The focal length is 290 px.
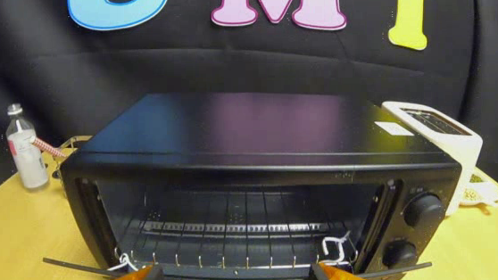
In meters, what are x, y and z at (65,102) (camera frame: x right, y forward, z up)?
(-0.478, 0.655, 0.118)

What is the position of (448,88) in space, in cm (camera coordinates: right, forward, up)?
(70.0, 83.8, 21.4)

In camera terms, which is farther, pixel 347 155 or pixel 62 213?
pixel 62 213

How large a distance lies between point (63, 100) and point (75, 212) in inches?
23.40

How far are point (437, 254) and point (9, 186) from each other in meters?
0.798

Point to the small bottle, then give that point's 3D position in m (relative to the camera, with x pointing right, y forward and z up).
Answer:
[26, 160], at (-0.404, 0.419, -0.036)

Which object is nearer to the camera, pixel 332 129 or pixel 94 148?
pixel 94 148

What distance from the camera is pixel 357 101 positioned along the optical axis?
36.3cm

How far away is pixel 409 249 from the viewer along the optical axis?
22.5cm

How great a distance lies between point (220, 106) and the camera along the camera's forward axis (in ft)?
1.053

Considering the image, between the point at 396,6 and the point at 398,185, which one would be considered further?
the point at 396,6

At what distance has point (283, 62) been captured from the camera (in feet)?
2.375

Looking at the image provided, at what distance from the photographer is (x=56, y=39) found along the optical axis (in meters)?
0.589

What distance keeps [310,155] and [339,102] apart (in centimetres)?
17.1

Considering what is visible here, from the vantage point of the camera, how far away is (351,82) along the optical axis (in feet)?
2.527

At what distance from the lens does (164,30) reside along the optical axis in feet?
2.129

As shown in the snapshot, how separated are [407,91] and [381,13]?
0.285 meters

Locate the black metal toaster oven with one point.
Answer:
[260,195]

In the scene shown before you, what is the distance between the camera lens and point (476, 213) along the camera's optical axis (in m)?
0.400
